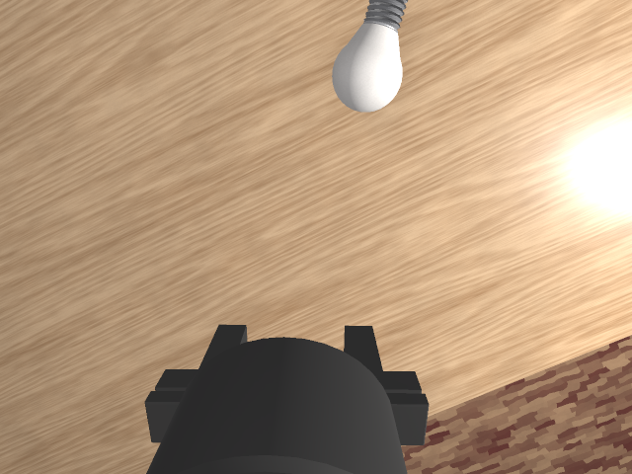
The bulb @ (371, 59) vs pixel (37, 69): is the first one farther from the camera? No.
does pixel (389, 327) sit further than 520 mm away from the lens No.
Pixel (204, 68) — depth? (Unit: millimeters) 298 mm.
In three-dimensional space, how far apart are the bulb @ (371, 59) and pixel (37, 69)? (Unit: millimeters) 252 mm.
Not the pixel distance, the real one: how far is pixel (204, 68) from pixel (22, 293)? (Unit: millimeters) 255 mm.
